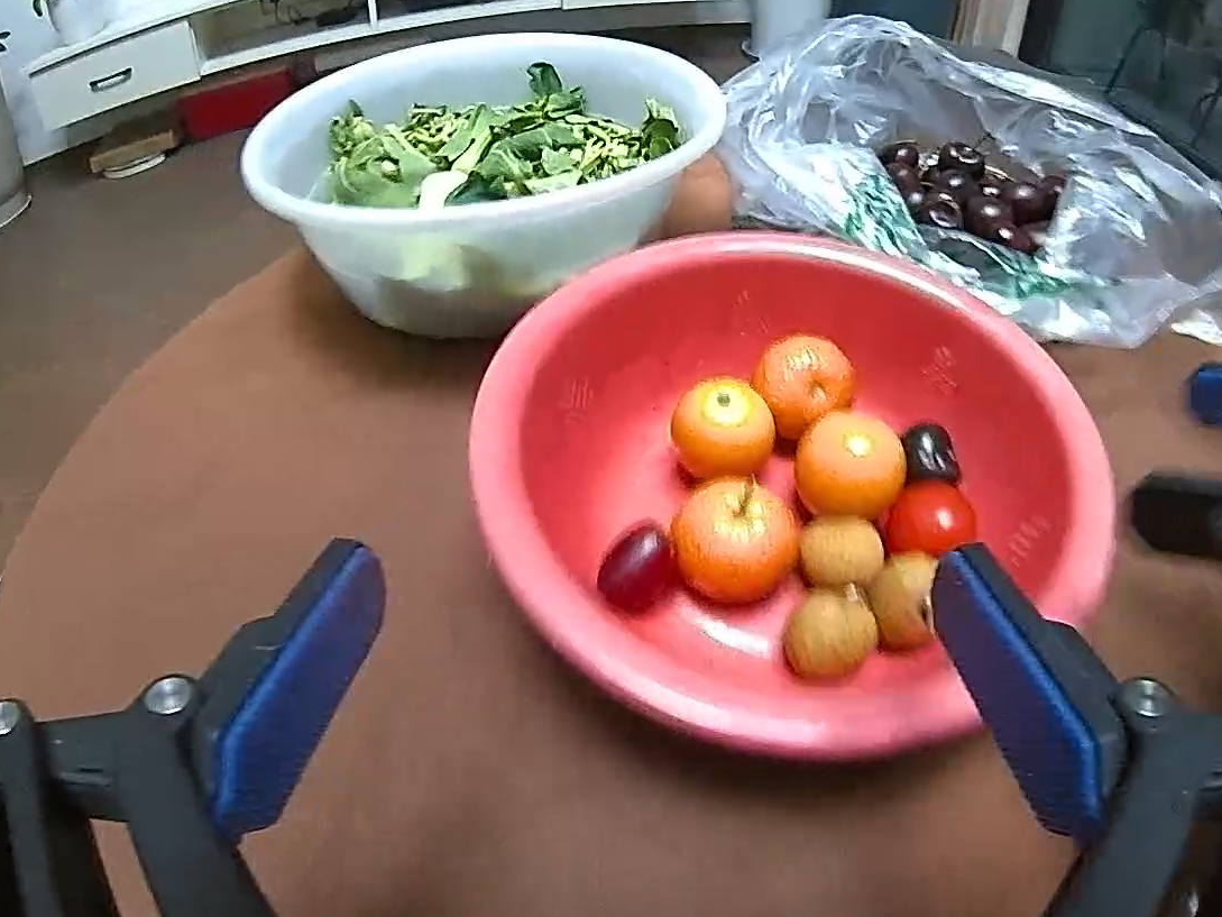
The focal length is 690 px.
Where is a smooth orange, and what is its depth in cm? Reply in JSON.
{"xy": [736, 534], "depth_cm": 20.0}
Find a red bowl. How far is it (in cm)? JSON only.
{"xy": [575, 464], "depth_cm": 22.4}
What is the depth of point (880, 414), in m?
0.263
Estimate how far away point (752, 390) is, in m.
0.238
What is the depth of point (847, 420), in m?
0.224
